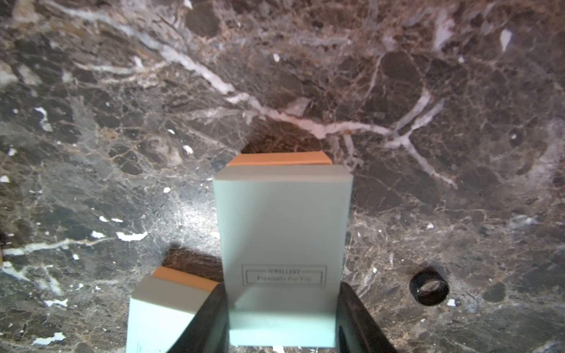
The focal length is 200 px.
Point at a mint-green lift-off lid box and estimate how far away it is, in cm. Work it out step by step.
Location: (283, 206)
Endpoints: (221, 256), (343, 256)
Apparent span = 343 − 221 = 122 px
Actual span ≈ 5.0 cm
Depth = focal length × actual span / apparent span = 200 × 5.0 / 122 = 8.2 cm
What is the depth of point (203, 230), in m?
0.132
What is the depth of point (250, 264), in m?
0.082
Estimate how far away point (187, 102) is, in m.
0.107
